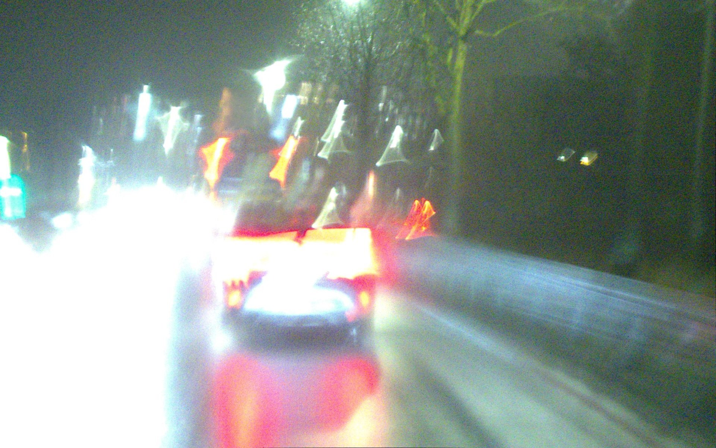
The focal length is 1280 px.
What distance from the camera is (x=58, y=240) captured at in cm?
2129

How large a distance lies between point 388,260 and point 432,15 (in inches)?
580

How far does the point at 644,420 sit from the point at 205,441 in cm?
297

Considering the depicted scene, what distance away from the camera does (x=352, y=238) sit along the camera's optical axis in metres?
13.2

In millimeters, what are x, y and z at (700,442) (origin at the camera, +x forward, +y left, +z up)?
(7847, -2118, -1360)

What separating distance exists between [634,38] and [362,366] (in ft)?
15.4

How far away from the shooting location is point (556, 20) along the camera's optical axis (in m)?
25.8

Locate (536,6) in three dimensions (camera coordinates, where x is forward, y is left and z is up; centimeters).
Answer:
(2381, -336, 393)

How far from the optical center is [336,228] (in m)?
13.3

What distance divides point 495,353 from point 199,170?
29.2m

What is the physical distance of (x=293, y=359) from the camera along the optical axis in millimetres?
13107

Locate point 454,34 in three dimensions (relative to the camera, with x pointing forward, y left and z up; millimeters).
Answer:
(26677, -2065, 3826)

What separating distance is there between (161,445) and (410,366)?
12.9 ft

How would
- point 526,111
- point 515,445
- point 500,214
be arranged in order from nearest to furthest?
point 515,445 → point 526,111 → point 500,214

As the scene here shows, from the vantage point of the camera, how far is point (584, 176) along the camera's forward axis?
41.1 m

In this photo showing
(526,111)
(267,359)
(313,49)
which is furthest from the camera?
(526,111)

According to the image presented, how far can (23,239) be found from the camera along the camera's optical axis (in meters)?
21.3

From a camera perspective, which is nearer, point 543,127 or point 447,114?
point 447,114

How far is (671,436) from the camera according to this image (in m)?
7.98

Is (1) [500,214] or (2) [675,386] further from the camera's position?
(1) [500,214]

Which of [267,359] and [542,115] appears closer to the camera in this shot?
[267,359]

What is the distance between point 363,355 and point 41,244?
32.0 feet

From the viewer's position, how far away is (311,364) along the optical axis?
13.0 metres
